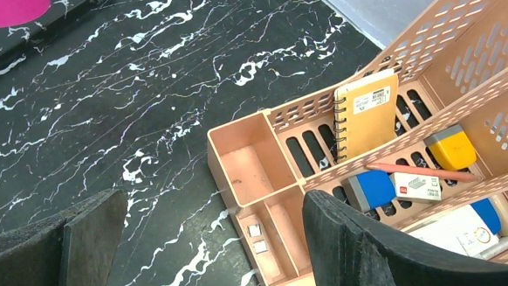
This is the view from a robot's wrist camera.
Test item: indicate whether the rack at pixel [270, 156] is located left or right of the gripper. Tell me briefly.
Pretty sure it's right.
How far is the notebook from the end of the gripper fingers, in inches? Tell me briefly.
Something like 11.5 inches.
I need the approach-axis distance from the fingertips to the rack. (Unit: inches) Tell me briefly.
6.2 inches more.
